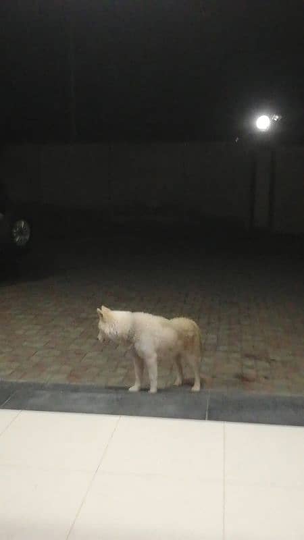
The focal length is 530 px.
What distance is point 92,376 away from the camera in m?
4.00

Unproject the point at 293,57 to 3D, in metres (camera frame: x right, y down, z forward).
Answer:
(3.19, -4.81, 11.98)

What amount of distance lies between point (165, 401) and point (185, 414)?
0.69 feet

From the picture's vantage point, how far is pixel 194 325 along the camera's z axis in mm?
3533

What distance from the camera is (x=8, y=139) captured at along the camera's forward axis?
14.0m

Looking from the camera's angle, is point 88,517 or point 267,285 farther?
point 267,285

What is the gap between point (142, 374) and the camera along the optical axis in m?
3.60

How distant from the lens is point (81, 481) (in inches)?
95.3

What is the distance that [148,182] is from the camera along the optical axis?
13.2 m

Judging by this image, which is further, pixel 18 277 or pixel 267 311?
pixel 18 277

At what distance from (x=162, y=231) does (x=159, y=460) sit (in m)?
9.93

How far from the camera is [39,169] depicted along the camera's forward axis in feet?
44.8

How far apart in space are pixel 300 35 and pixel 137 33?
3.39 m

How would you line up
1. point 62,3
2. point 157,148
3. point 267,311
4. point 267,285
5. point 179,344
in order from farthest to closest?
point 157,148 → point 62,3 → point 267,285 → point 267,311 → point 179,344

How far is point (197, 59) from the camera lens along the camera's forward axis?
1220cm

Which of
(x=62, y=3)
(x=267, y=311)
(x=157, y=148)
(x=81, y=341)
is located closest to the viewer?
(x=81, y=341)

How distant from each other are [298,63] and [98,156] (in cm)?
523

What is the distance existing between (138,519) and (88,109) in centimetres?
1300

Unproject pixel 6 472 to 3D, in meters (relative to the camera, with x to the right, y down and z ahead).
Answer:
(-0.69, 0.96, 2.51)

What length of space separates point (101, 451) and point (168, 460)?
35 centimetres

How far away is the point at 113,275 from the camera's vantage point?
305 inches

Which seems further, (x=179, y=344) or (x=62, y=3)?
(x=62, y=3)

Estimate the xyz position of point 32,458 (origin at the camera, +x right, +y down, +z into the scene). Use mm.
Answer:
(-594, 935, 2629)
